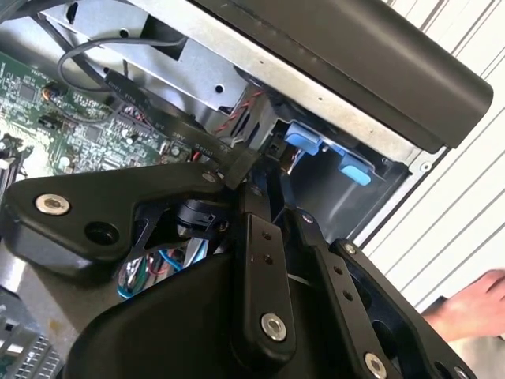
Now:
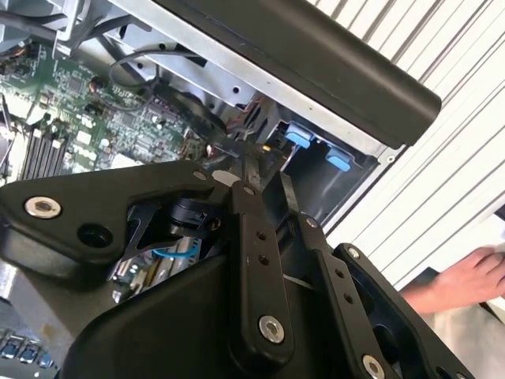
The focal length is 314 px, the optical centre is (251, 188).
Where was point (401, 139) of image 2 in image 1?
[441, 139]
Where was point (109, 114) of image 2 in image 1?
[69, 127]
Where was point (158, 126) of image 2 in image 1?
[129, 141]
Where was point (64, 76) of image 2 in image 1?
[13, 82]
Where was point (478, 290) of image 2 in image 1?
[491, 317]
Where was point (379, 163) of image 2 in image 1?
[410, 173]
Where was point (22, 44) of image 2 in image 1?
out of view
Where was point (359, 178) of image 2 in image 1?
[381, 193]
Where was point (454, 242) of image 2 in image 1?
[469, 265]
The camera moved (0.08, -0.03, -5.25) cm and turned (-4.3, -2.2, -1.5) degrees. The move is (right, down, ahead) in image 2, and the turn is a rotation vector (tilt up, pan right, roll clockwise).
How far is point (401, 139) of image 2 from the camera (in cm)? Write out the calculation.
Match in image 1: (441, 139)
Lens distortion: small
Without the rotation = (441, 139) rotated by (4.3, 2.2, 1.5) degrees = (462, 118)
Shift in x = 462 - 401 = 61 px
Pixels from centre = 462 - 251 = 211 px
Depth = (focal length · move right - pixels from centre · move ahead) / shift = (314 · 0.08 - 211 · (-5.25)) / 61 = (25.12 - (-1107.75)) / 61 = 1132.87 / 61 = 18.6 cm
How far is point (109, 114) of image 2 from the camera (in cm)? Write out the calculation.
Match in image 1: (69, 127)
Lens distortion: small
Without the rotation = (69, 127) rotated by (4.3, 2.2, 1.5) degrees = (84, 99)
Shift in x = 84 - 109 = -25 px
Pixels from centre = 84 - 251 = -167 px
Depth = (focal length · move right - pixels from centre · move ahead) / shift = (314 · 0.08 - (-167) · (-5.25)) / (-25) = (25.12 - 876.75) / (-25) = -851.63 / (-25) = 34.1 cm
